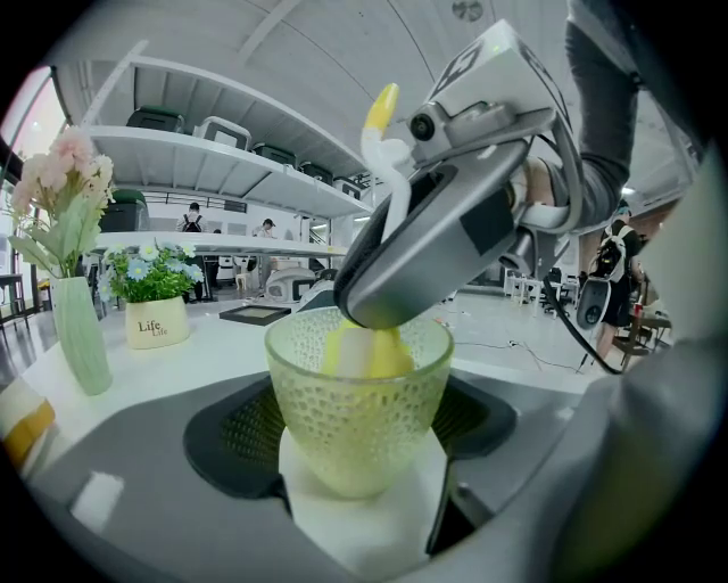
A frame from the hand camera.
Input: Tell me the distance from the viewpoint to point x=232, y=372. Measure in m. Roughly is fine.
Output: 0.17 m
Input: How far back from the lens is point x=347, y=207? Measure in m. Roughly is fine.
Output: 1.44 m
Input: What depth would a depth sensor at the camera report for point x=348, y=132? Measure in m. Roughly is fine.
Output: 1.88 m
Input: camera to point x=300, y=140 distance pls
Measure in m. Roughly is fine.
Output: 0.99 m
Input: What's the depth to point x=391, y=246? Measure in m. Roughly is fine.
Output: 0.06 m
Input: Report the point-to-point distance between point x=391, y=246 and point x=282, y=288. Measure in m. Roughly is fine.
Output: 1.17 m
